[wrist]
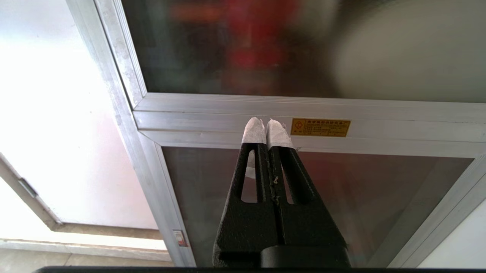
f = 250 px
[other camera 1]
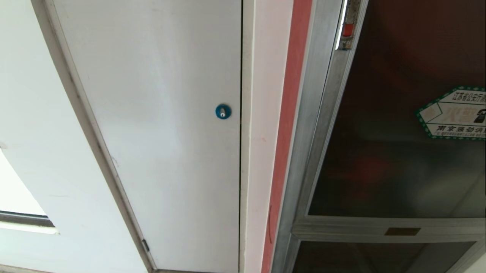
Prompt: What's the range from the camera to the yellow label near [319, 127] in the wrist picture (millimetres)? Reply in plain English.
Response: The camera is 398 millimetres from the yellow label near [319, 127] in the wrist picture.

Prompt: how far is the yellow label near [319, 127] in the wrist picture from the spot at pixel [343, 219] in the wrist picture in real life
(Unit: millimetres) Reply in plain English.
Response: The distance is about 276 millimetres.

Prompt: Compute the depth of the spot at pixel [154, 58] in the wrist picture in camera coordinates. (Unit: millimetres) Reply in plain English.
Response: Close to 352 millimetres.

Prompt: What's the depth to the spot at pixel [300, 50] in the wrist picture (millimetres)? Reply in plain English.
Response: Around 331 millimetres.

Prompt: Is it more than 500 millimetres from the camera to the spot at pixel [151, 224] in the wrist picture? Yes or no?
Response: Yes.

